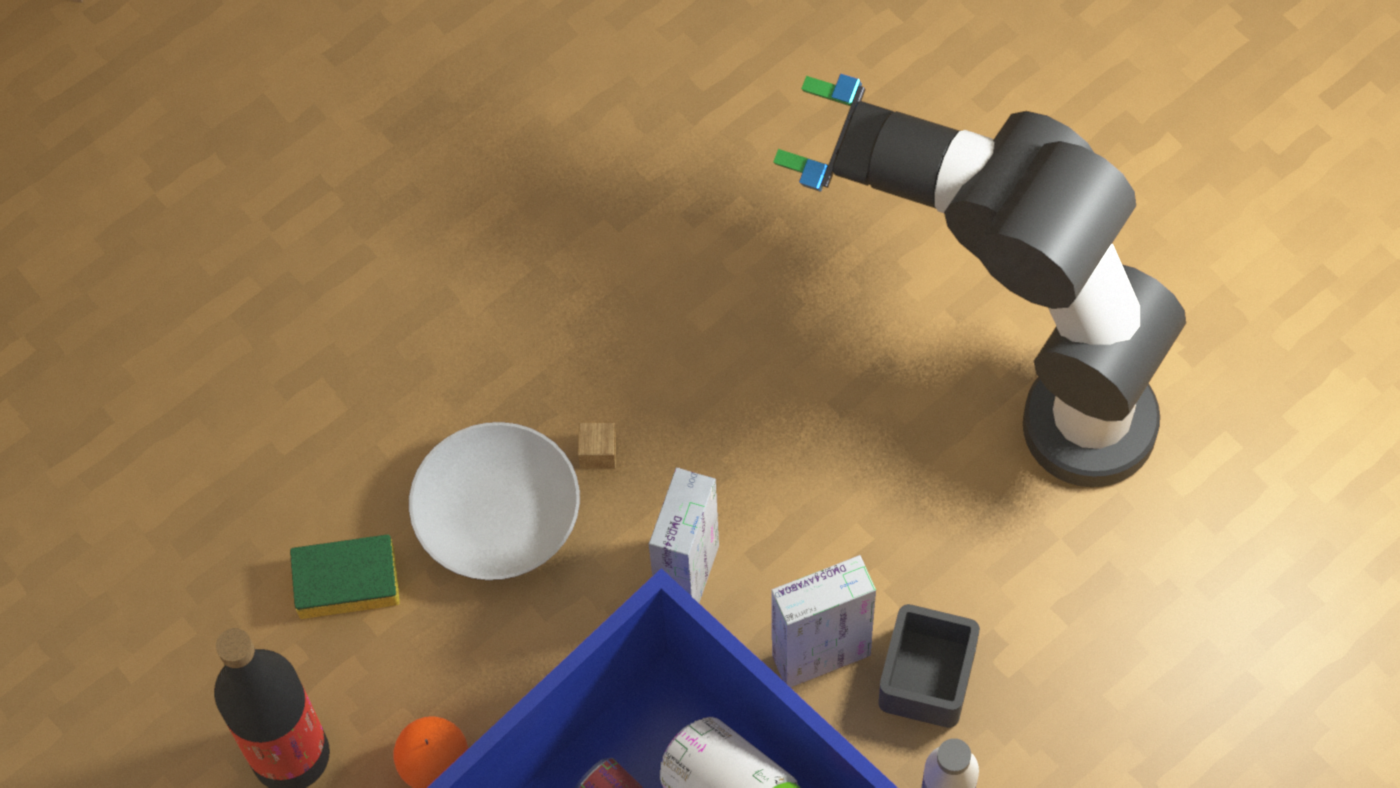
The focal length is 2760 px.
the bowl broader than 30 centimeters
Nope.
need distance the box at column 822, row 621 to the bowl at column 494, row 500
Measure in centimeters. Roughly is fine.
39 centimeters.
